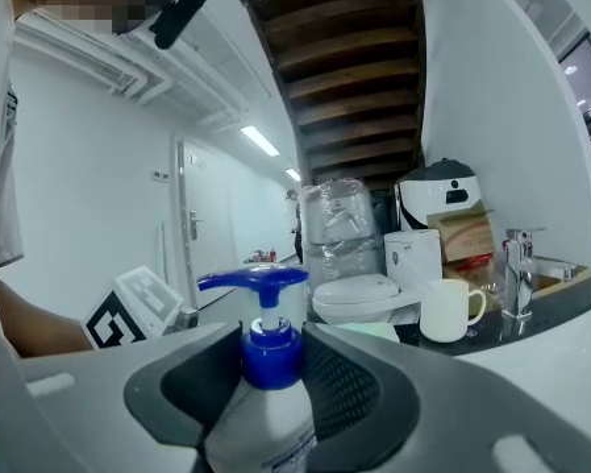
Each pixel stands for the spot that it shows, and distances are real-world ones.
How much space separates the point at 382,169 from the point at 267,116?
67.41 inches

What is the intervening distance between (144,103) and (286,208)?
3.540 m

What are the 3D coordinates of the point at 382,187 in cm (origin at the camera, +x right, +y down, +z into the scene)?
(106.8, -58.5, 231.6)

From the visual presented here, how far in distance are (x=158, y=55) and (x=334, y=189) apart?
1.892 metres

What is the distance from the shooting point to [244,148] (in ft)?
11.102

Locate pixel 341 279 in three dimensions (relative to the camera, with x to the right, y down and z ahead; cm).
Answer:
(28.4, 26.7, 120.9)

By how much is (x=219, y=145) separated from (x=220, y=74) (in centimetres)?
131.4

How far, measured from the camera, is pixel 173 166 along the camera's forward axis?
1.862 m

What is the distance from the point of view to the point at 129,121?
1.330 m

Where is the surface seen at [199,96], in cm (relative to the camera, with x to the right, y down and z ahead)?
(-104.6, -155.9, 177.2)

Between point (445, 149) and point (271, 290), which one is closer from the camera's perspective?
point (271, 290)

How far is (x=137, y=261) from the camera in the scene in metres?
1.424

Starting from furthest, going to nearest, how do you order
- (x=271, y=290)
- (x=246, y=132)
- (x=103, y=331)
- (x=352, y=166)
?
1. (x=246, y=132)
2. (x=352, y=166)
3. (x=103, y=331)
4. (x=271, y=290)

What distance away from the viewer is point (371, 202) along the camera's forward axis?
4.482 feet

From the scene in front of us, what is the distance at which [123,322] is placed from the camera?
11.6 centimetres

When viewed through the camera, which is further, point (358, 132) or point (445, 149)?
point (358, 132)

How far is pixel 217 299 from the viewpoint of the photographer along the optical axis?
2.370 meters

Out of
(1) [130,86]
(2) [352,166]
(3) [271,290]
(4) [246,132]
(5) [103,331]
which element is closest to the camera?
(3) [271,290]

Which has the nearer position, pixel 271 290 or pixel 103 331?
pixel 271 290

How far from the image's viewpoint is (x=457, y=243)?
87.4cm

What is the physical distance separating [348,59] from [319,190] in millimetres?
1144

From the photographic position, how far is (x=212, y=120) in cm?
217.6

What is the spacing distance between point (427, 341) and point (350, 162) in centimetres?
218.1
